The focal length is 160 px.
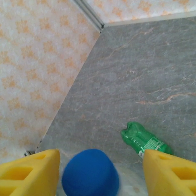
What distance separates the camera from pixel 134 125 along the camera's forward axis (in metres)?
0.39

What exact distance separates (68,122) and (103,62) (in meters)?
0.28

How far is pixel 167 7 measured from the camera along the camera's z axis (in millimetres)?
545

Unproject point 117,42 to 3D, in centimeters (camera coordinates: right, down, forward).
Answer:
(8.0, -23.2, 66.5)

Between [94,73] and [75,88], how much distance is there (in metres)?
0.12

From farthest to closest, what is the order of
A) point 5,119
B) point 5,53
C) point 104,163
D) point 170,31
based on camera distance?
point 5,119
point 5,53
point 170,31
point 104,163

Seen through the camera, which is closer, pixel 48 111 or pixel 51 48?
pixel 51 48

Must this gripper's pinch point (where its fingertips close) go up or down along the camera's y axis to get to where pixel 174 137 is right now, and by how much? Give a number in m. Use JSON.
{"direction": "down", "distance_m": 0.060}

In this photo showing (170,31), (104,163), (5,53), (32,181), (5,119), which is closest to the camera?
(32,181)

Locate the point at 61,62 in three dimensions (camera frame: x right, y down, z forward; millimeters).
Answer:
(-175, -170, 760)

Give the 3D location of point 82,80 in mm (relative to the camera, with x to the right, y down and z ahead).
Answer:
(-67, -76, 703)

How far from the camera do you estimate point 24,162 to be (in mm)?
74

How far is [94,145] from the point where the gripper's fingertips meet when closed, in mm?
436

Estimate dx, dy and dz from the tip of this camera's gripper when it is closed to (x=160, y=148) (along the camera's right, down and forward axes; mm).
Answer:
(131, 72, 242)

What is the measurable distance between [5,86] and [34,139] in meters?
0.28

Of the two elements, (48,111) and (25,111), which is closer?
(25,111)

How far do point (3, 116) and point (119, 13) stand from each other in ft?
2.16

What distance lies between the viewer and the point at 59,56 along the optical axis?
0.75 meters

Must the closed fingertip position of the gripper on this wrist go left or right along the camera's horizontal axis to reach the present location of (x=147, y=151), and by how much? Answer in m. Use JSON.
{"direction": "right", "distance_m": 0.025}

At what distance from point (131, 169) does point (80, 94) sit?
37.0cm

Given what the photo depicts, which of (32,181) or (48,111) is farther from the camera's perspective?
(48,111)

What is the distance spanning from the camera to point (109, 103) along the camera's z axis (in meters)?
0.55

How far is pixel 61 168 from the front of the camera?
0.56 m

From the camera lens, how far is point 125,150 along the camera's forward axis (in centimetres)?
44.0

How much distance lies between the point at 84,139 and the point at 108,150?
0.354 ft

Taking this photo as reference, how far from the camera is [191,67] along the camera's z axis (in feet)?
1.37

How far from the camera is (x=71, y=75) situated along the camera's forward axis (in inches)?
32.00
